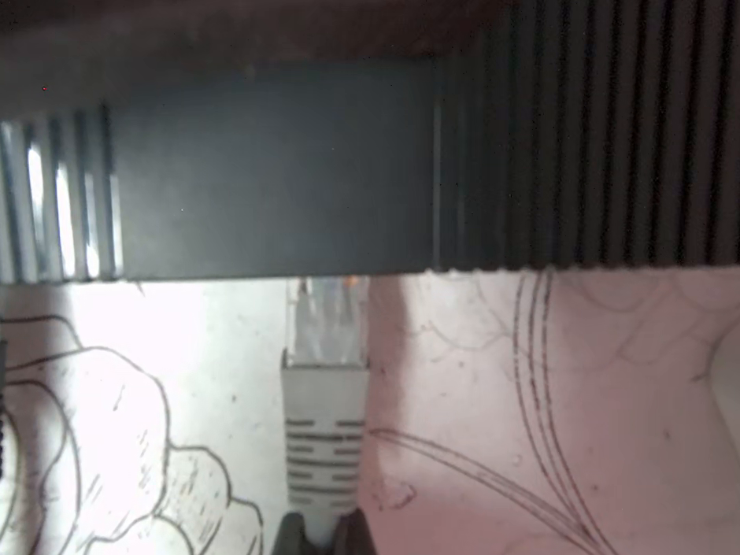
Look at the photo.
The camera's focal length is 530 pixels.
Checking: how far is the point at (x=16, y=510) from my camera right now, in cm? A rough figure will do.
10
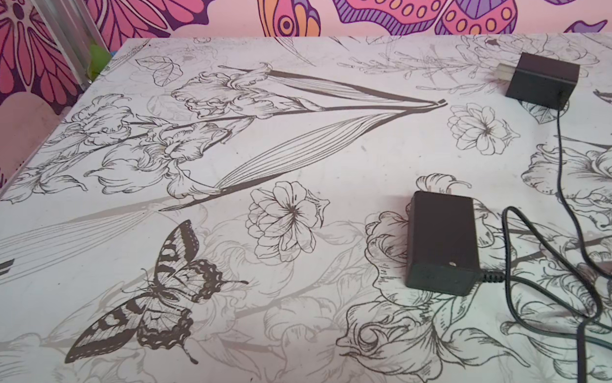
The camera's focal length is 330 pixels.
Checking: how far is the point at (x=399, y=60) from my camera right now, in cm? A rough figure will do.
35
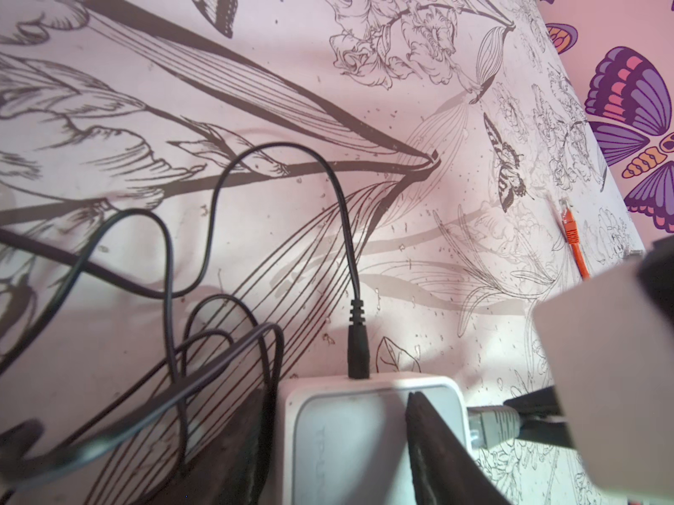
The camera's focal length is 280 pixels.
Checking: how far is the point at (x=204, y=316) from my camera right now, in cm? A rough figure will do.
10
